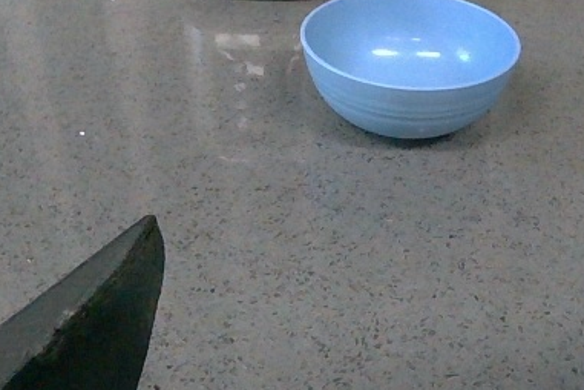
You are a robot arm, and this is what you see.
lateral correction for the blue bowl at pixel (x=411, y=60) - Right
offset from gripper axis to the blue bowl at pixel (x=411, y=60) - 3.3 cm right, then 12.2 cm down
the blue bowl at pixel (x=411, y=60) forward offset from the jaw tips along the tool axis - 32.7 cm
